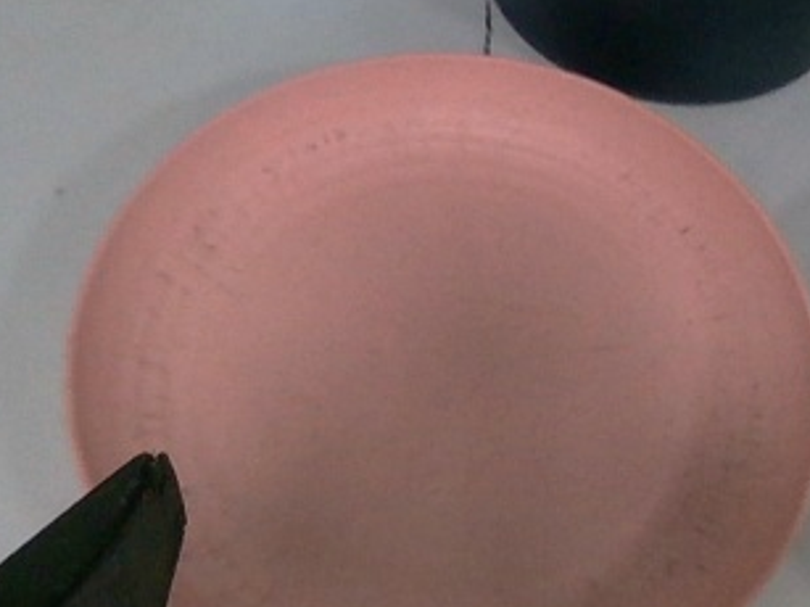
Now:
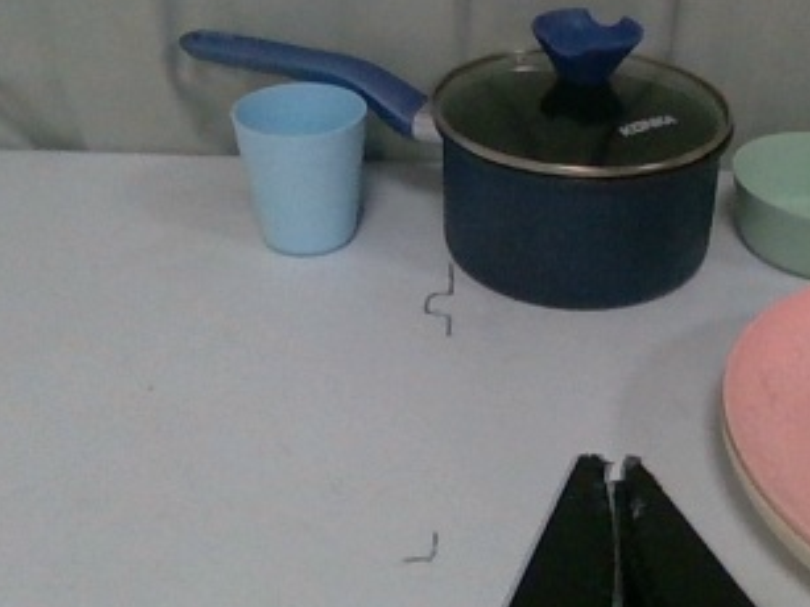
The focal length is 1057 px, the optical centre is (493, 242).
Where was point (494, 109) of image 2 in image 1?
out of view
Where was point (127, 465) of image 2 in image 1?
[22, 327]
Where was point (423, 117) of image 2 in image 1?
out of view
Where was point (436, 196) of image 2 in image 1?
out of view
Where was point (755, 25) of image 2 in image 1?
out of view
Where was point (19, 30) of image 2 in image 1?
out of view
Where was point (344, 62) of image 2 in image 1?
out of view
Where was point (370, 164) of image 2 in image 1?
out of view
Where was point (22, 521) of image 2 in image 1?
out of view
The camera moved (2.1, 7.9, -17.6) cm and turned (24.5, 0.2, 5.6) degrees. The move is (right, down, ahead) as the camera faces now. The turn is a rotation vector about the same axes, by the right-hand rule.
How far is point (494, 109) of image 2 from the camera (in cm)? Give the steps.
Match in image 1: out of view, so can't triangulate
Depth ≈ 57.8 cm
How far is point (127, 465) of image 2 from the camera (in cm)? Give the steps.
Match in image 1: (22, 327)
Lens distortion: small
Without the rotation = (22, 327) rotated by (-24.5, -0.2, -5.6) degrees = (-18, 887)
Disparity in y = 887 - 465 = 422 px
Pixels from centre = 887 - 242 = 645 px
Depth = (focal length · move down - pixels from centre · move ahead) / disparity = (1057 · 7.9 - 645 · (-17.6)) / 422 = (8350.3 - (-11352)) / 422 = 19702.3 / 422 = 46.7 cm
